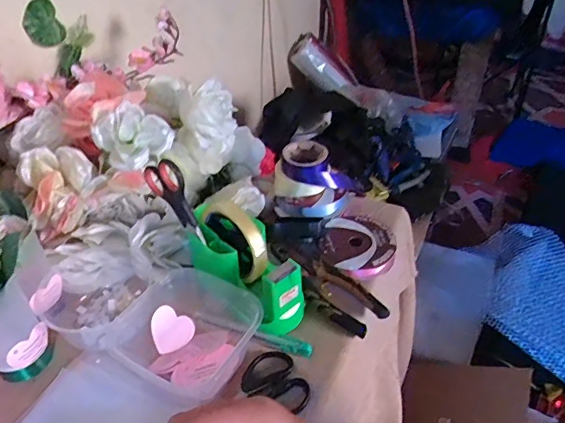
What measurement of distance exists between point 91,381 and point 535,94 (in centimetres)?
236.3

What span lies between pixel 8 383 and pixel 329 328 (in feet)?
1.05

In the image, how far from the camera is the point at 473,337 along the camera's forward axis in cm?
111.2

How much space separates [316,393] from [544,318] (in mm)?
854

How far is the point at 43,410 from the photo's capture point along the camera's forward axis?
1.350 ft

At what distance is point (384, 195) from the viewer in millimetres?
982

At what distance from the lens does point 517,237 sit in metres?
1.25

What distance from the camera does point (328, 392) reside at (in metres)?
0.43

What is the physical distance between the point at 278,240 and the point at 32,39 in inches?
16.83

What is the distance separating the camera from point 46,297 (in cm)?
48.2

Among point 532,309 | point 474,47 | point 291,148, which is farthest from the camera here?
point 474,47

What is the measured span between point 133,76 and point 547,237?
3.693 feet

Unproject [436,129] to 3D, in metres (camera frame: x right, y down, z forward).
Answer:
(0.433, -0.231, 1.308)

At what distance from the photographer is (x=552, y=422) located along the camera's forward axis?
2.885 feet

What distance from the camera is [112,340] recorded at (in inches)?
18.69

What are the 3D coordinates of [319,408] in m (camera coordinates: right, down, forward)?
(0.034, 0.179, 0.423)

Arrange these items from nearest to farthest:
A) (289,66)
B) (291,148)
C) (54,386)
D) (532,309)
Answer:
(54,386)
(291,148)
(532,309)
(289,66)

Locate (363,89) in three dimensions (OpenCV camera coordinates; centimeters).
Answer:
(23.0, -34.5, 131.5)

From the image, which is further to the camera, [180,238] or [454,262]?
[454,262]

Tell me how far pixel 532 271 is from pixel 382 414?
2.646 ft

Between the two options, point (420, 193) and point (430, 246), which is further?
point (430, 246)

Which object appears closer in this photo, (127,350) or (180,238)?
(127,350)

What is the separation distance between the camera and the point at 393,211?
0.66 m
